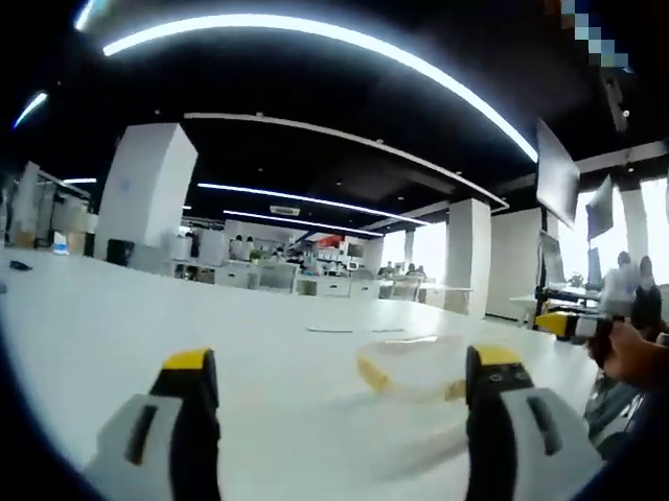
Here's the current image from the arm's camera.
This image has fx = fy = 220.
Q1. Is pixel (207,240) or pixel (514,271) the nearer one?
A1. pixel (207,240)

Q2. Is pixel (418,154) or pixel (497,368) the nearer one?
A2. pixel (497,368)

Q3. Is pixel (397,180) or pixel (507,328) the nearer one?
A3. pixel (507,328)

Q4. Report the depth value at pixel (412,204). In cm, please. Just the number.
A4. 508

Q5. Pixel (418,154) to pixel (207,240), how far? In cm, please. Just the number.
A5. 328

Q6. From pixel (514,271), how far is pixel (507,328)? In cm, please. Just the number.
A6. 453

